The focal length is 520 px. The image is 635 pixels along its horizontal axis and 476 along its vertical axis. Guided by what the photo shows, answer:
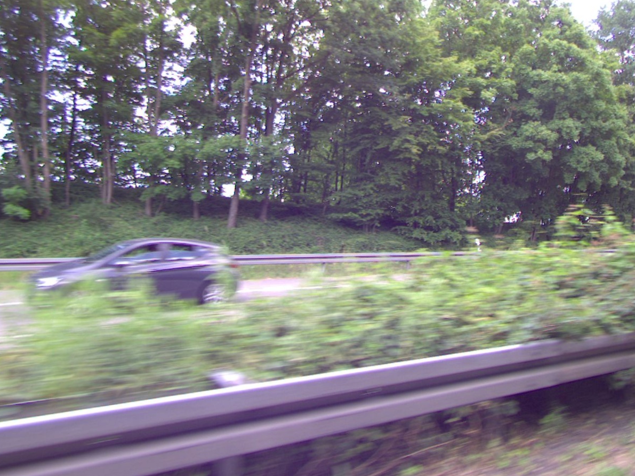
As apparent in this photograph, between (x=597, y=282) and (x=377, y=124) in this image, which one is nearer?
(x=597, y=282)

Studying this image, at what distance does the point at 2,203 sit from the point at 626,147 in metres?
31.8

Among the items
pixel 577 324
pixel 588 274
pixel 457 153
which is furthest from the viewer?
pixel 457 153

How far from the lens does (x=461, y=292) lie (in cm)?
468

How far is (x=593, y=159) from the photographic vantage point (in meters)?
27.9

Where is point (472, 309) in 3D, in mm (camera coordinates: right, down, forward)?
(1135, 501, 3885)

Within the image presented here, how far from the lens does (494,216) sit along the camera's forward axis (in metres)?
28.5

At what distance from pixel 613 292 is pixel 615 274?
13 cm

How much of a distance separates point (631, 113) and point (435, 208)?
1602 cm

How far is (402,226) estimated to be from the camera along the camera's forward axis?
26214mm

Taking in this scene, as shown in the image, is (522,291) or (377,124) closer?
(522,291)

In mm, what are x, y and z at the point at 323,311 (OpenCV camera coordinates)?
(38, 448, 3373)

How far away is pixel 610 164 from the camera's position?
1137 inches

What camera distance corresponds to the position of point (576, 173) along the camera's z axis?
32.6 metres

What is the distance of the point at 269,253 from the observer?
11.9 meters

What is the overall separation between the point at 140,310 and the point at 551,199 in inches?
1037

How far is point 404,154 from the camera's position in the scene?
966 inches

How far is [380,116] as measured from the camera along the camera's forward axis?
2382 centimetres

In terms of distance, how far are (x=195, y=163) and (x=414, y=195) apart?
11056 mm

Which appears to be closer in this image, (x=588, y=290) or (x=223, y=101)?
(x=588, y=290)

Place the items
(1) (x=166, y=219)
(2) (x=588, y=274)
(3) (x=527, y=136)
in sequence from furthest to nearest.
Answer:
(3) (x=527, y=136)
(1) (x=166, y=219)
(2) (x=588, y=274)

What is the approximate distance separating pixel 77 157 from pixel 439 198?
19.9m

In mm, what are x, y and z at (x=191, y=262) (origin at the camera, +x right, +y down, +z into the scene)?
(-2639, 493, 10965)
